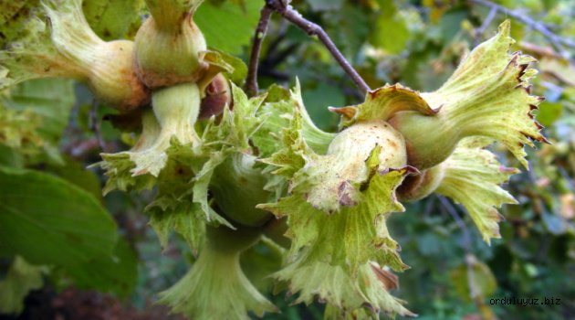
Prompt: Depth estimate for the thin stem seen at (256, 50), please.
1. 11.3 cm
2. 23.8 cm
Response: 2

